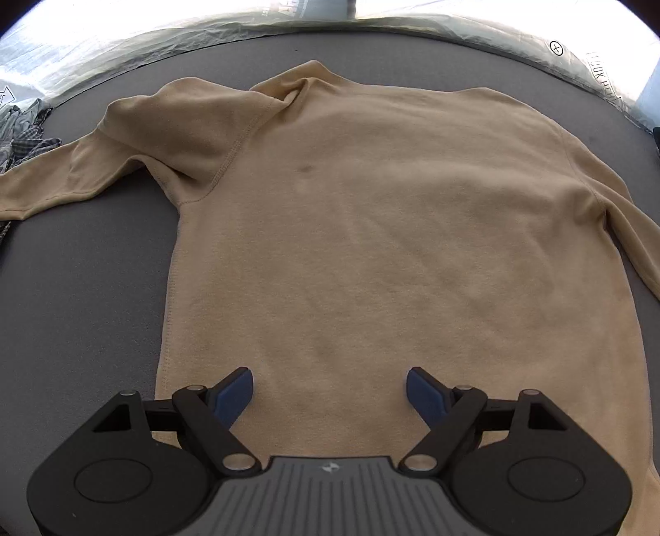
I want to know how far point (215,299) is from point (430,278). Answer in centimetres.
12.0 centimeters
When you look at this photo, can you tell me which of the two, point (215,299) or point (247,139), is positioned farther away from the camera that took it?
point (247,139)
In this photo, does point (430,278) lie less than 30 centimeters from the point the shot was taken from? (yes/no)
yes
Give me the depth of point (378,513). Answer in centimetres.
4.6 centimeters
Identify the one closer to the camera: point (255,218) or point (153,71).
point (255,218)
i need the depth for point (320,510)
Answer in centimetres.
4.6 centimeters
